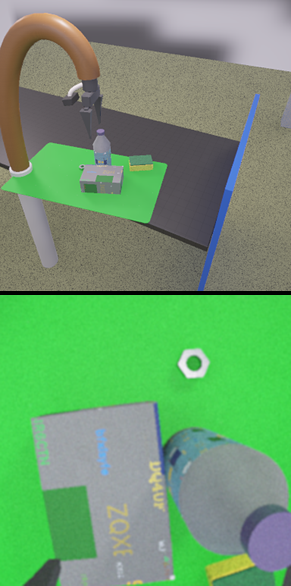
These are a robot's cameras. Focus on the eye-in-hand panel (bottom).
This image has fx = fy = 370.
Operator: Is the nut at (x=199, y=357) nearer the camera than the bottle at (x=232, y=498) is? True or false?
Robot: false
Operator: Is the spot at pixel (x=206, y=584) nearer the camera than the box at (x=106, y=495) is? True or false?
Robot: false
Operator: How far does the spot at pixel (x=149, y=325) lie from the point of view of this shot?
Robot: 34.1 cm
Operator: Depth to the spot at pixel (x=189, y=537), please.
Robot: 37.1 cm
